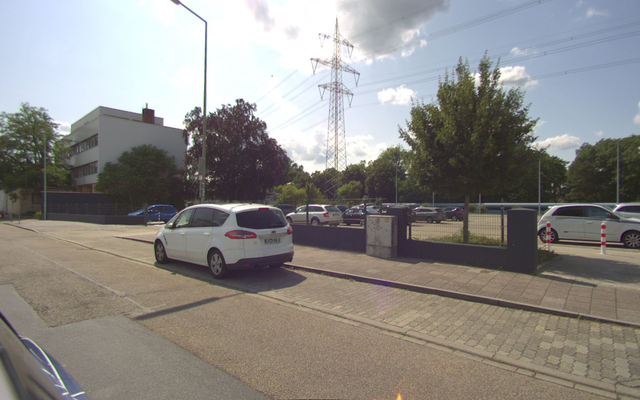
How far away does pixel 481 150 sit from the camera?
9.08 m

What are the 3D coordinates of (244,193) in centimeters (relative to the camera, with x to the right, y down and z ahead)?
(-893, -72, 4231)

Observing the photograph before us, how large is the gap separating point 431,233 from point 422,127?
3545 mm

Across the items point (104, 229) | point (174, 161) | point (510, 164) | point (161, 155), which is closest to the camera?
point (510, 164)

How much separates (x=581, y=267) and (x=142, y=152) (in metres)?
46.0

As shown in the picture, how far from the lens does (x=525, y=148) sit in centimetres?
872

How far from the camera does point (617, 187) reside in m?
72.6

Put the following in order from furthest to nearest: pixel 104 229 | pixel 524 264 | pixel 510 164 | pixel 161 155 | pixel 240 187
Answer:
pixel 161 155 → pixel 240 187 → pixel 104 229 → pixel 510 164 → pixel 524 264

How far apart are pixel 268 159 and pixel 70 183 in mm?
26968

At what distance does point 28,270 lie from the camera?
7.54m

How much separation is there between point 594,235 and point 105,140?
46944 mm

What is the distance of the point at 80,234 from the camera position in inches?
731

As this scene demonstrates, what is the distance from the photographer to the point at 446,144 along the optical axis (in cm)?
1016

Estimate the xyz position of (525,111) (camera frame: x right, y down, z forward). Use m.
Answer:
(5.82, -2.34, 9.21)

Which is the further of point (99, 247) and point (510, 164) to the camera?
point (99, 247)

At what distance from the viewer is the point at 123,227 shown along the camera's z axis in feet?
75.0

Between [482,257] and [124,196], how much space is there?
45.2m

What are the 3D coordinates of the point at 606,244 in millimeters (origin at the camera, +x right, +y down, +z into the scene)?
(10588, 1604, 12089)

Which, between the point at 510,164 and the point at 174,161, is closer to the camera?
the point at 510,164

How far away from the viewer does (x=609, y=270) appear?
706cm

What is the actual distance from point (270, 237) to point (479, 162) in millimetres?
6112

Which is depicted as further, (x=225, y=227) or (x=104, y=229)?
(x=104, y=229)

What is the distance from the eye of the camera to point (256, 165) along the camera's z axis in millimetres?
46851
